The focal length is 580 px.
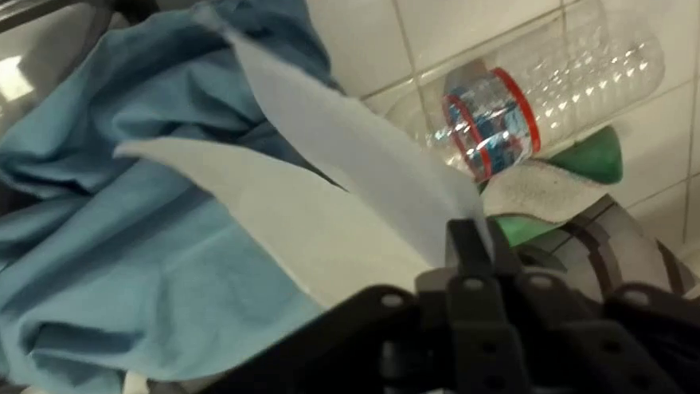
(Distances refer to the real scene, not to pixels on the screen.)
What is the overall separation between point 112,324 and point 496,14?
297 mm

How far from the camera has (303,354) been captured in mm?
104

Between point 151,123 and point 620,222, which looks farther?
point 620,222

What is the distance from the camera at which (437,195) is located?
0.588 ft

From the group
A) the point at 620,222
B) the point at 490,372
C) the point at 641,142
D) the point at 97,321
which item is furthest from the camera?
the point at 641,142

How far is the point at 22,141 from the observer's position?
1.028ft

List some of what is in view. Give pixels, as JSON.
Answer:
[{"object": "clear bottle", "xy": [576, 68]}]

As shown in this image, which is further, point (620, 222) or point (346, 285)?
point (620, 222)

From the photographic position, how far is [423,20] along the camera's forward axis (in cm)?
36.7

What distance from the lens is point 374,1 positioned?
352 millimetres

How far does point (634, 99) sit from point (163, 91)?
1.168ft

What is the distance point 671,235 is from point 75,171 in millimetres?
541

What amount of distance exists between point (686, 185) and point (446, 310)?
20.29 inches

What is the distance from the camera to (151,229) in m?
0.306

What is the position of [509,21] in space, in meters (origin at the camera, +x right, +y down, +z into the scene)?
(0.106, -0.117, 0.385)

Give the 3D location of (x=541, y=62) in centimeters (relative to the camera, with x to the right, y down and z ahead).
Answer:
(13.6, -9.6, 41.0)

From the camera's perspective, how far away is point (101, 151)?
32.2 centimetres

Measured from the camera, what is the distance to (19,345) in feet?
1.038
